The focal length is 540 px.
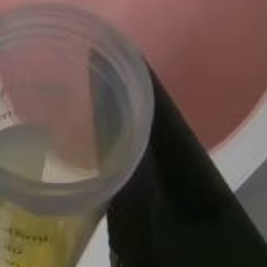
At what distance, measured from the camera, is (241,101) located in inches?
10.48

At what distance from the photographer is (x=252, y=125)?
0.374m

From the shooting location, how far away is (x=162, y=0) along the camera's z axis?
0.286 meters

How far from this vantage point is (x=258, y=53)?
270 mm

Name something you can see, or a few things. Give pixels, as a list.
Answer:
- tube [45,152]

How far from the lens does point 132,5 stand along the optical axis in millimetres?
284

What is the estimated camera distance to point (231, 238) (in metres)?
0.084

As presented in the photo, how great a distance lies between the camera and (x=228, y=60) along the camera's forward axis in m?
0.275

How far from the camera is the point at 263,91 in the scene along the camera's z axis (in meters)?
0.265
